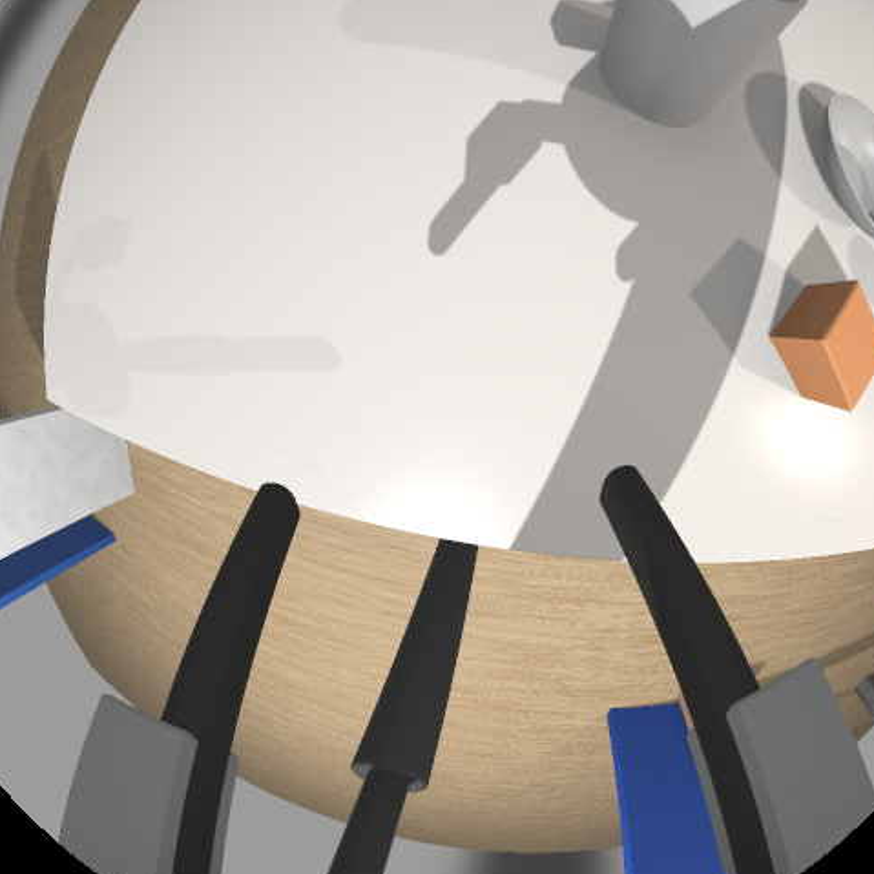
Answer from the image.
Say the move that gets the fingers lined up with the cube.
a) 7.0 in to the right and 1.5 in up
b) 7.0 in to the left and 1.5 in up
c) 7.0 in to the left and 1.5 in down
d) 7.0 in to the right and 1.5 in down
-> a) 7.0 in to the right and 1.5 in up
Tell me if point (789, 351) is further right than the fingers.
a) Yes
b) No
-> a) Yes
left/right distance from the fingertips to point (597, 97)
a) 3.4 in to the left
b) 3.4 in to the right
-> b) 3.4 in to the right
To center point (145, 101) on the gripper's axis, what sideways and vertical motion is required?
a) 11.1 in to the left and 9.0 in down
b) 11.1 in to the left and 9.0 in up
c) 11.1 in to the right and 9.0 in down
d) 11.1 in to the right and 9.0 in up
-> b) 11.1 in to the left and 9.0 in up
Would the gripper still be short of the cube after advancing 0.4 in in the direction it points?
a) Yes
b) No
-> a) Yes
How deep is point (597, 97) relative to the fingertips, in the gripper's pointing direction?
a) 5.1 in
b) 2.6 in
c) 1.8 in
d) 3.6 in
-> a) 5.1 in
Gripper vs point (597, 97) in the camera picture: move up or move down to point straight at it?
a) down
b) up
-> b) up
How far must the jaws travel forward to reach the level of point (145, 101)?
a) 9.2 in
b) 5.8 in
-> a) 9.2 in
